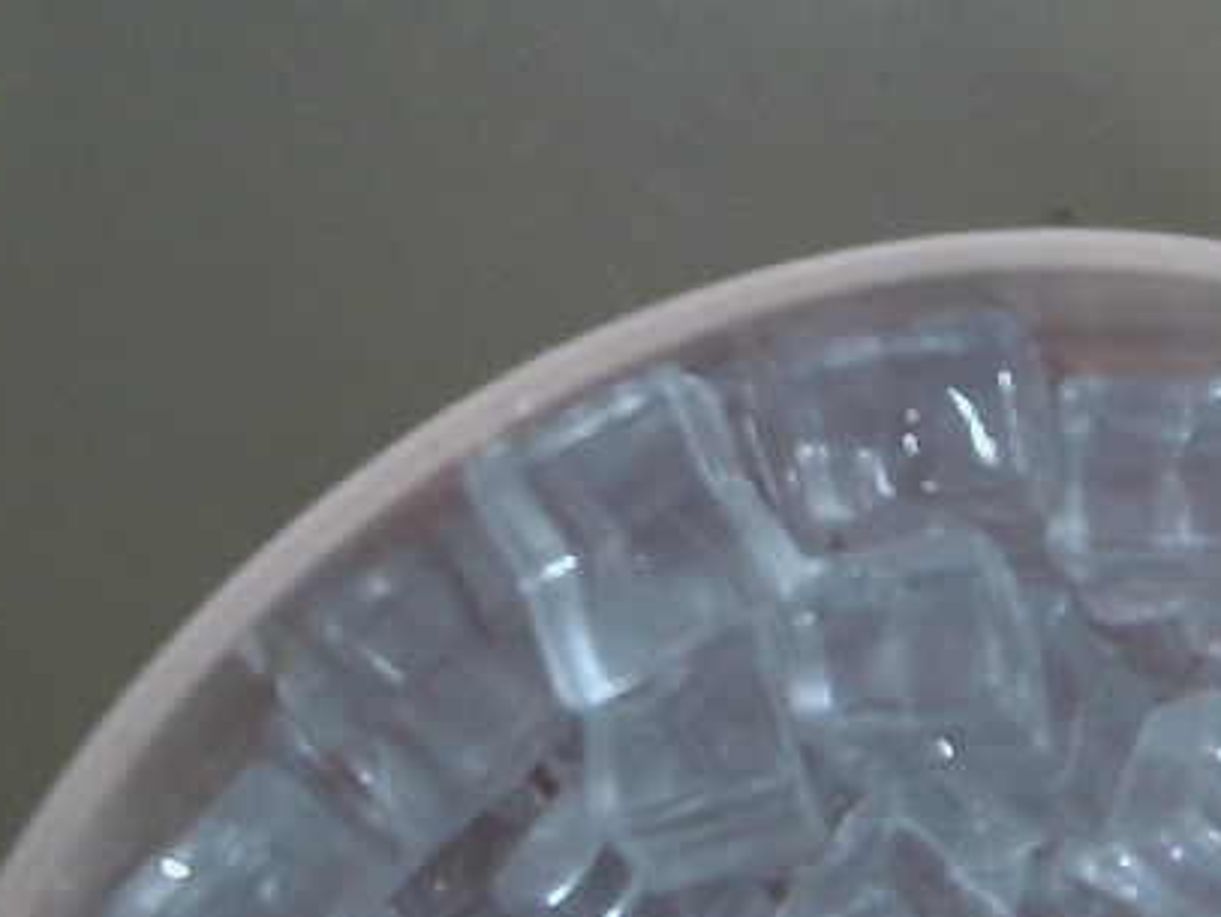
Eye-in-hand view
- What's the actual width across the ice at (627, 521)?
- Around 3.0 cm.
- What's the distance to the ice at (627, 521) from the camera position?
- Around 16.6 cm.
